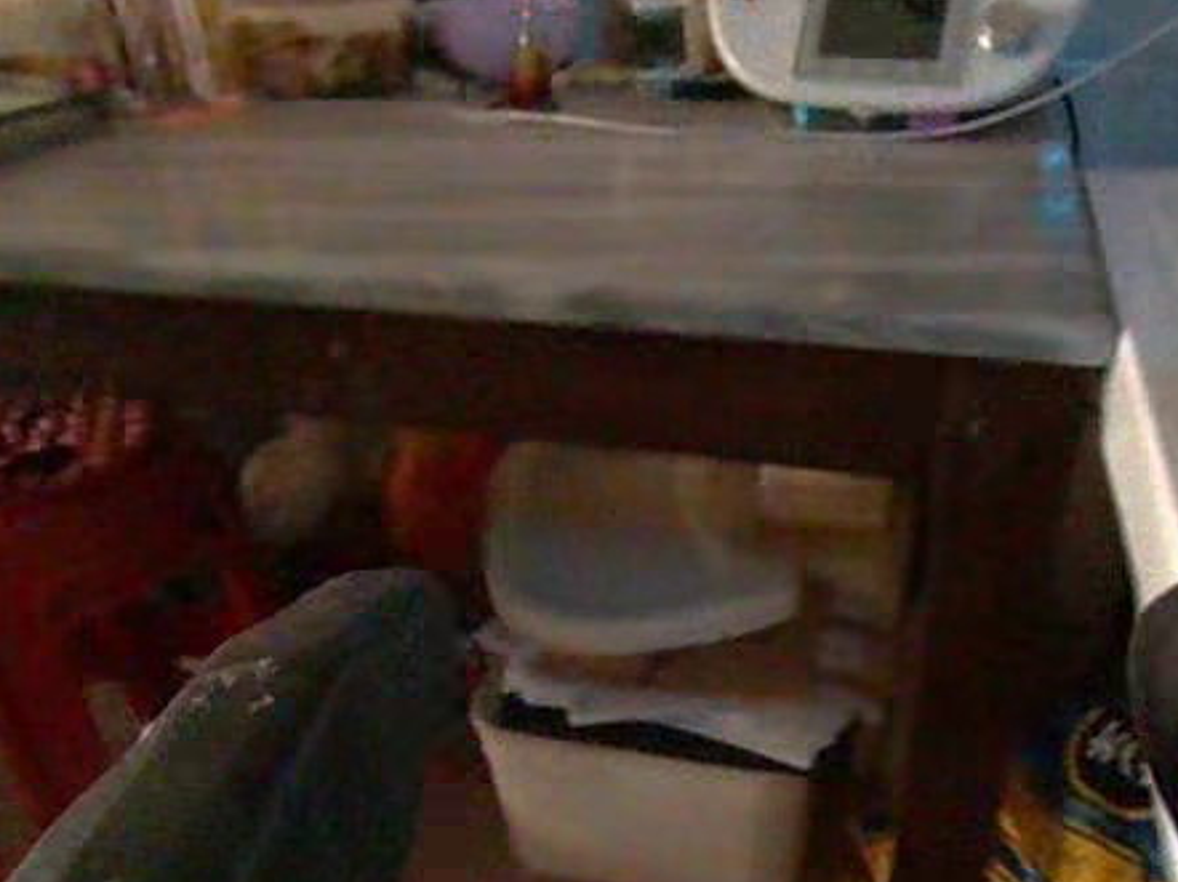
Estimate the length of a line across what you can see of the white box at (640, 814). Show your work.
Real size ~ 29.1 cm
Endpoints: (492, 771), (801, 862)
Size in the image = sqrt((801 - 492)**2 + (862 - 771)**2) = 322 px
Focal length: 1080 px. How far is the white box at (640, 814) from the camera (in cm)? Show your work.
Depth = focal length * real size / size in the image = 1080 * 29.1 / 322 = 97.6 cm
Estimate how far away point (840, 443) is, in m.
0.508
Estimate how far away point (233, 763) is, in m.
0.065
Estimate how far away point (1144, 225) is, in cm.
58.6
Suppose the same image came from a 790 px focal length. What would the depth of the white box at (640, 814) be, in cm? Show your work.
Depth = focal length * real size / size in the image = 790 * 29.1 / 322 = 71.4 cm
